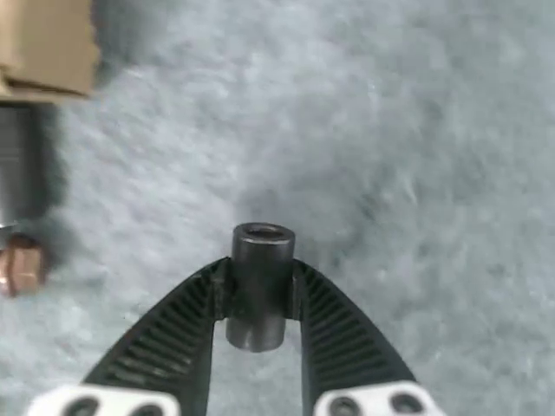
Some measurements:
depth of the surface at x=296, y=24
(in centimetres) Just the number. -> 12.4
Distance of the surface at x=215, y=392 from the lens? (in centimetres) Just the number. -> 14.8
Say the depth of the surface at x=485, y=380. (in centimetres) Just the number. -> 15.0
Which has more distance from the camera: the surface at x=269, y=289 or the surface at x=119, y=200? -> surface at x=119, y=200
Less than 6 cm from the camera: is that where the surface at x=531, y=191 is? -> Nope.
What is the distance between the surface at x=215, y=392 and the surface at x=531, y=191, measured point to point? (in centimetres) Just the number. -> 13.5
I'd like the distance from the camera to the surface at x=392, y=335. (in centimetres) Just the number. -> 14.5
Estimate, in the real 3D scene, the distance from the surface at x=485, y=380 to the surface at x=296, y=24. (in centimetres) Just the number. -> 14.6
